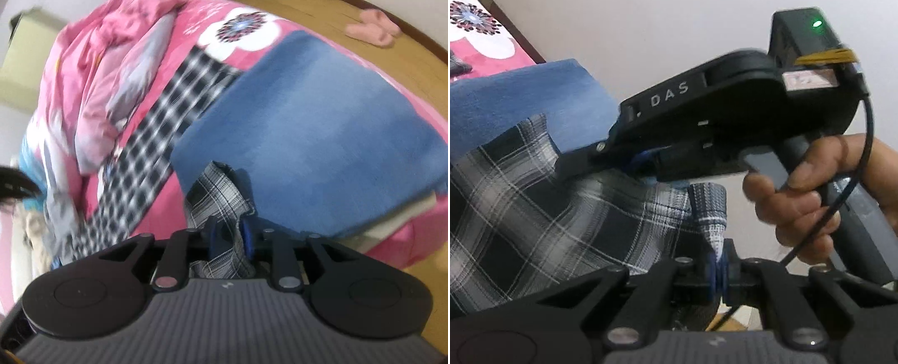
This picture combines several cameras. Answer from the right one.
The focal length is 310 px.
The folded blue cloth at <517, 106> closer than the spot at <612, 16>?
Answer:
Yes.
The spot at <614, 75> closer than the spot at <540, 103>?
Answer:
No.
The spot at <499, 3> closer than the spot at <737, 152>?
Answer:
No.
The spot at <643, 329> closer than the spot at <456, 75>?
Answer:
Yes.
